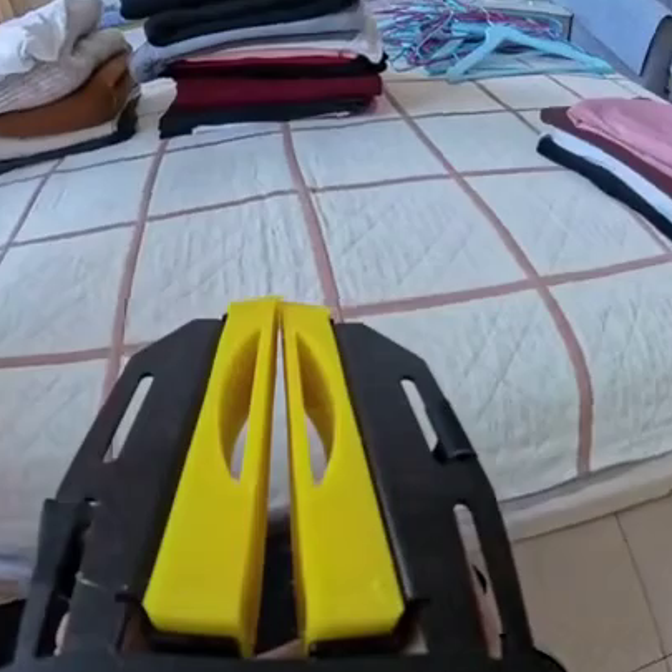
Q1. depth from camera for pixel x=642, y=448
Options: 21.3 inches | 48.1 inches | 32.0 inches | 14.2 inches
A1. 14.2 inches

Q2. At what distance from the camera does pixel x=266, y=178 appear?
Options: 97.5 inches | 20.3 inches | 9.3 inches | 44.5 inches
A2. 20.3 inches

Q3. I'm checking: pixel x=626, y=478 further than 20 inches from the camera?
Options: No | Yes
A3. No

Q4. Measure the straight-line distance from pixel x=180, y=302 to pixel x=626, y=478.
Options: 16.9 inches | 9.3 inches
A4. 16.9 inches

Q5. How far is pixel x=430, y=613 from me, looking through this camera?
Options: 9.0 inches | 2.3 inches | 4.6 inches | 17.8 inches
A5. 2.3 inches

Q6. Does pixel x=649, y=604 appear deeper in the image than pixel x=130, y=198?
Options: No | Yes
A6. Yes

